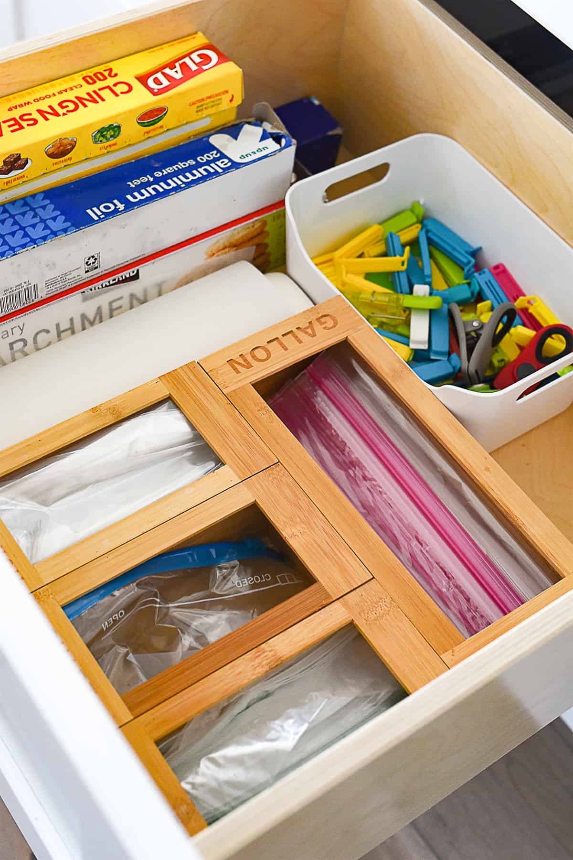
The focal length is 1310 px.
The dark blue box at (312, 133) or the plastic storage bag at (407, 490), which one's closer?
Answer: the plastic storage bag
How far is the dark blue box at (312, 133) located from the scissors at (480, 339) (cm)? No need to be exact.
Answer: 23 cm
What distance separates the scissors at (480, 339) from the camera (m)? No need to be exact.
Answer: 0.91 m
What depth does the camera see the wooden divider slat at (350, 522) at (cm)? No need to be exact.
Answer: 79 cm
